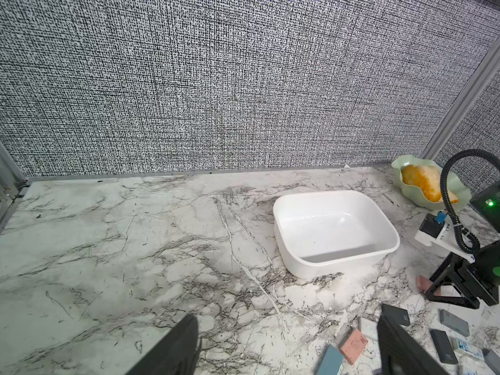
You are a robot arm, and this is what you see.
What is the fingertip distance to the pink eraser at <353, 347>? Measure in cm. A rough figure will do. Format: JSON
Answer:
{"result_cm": 30}
